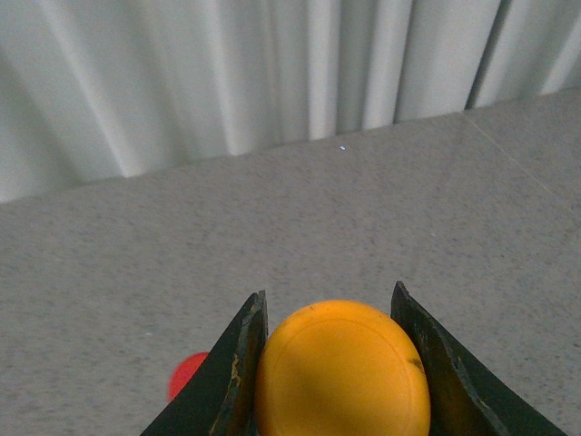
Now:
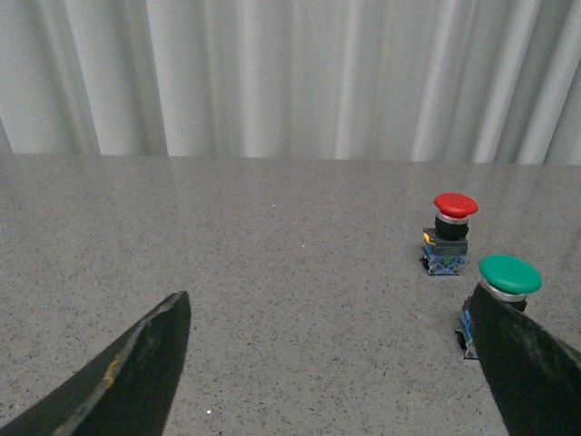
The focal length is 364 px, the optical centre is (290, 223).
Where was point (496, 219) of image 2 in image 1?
[317, 271]
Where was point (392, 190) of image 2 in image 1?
[190, 234]
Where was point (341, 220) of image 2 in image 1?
[99, 337]
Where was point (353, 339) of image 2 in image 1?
out of view
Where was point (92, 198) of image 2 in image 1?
out of view
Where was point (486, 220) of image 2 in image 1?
[305, 276]
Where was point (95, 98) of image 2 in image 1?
out of view
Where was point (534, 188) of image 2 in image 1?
[375, 183]
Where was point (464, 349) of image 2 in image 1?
out of view
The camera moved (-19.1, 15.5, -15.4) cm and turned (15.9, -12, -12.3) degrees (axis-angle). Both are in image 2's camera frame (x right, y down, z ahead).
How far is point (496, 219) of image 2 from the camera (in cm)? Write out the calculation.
In image 1: (317, 271)
Lens distortion: small
Without the rotation = (317, 271) rotated by (-15.9, 12, 12.3) degrees = (377, 398)
Disparity in y = 398 - 219 = 179 px
Pixels from centre = 398 - 223 = 175 px
Depth = (focal length * move down - pixels from centre * move ahead) / disparity = (364 * 15.5 - 175 * (-15.4)) / 179 = (5642 - (-2695)) / 179 = 8337 / 179 = 46.6 cm
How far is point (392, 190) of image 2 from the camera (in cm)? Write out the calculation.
In image 1: (190, 234)
Lens distortion: small
Without the rotation = (190, 234) rotated by (-15.9, 12, 12.3) degrees = (255, 322)
Disparity in x = 255 - 392 = -137 px
Pixels from centre = 255 - 290 = -35 px
Depth = (focal length * move right - pixels from centre * move ahead) / disparity = (364 * (-19.1) - (-35) * (-15.4)) / (-137) = (-6952.4 - 539) / (-137) = -7491.4 / (-137) = 54.7 cm
